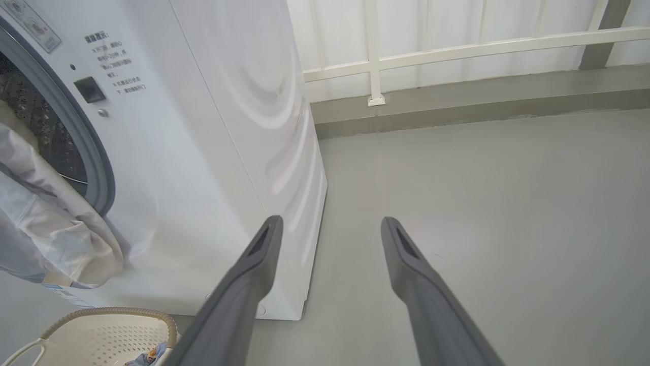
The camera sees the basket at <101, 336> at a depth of 44cm.
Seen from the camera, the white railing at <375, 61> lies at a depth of 85cm.
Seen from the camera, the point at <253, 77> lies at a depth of 31cm.
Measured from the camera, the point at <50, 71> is 21cm away.
